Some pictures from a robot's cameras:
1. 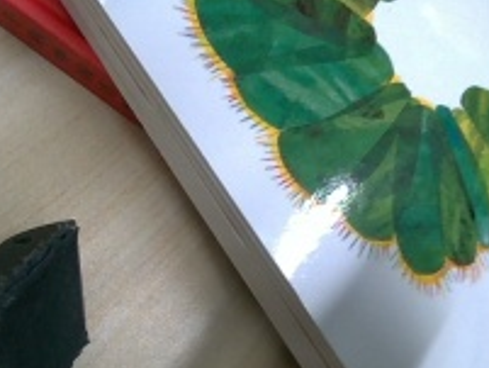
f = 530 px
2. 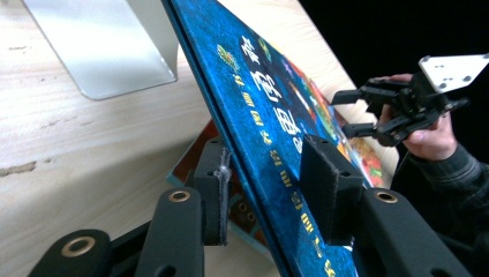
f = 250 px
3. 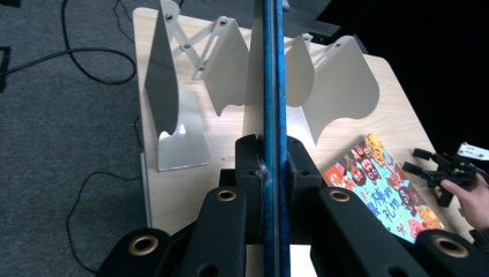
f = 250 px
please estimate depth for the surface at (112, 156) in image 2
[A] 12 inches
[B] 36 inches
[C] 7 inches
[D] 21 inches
[C]
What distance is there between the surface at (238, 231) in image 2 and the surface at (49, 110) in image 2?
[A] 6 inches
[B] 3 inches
[A]
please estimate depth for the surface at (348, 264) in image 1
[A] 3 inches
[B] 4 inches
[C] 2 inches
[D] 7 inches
[B]
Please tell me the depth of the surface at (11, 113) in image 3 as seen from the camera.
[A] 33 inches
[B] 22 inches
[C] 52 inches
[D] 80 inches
[A]
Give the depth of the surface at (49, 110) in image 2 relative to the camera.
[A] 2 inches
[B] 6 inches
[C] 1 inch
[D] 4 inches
[B]
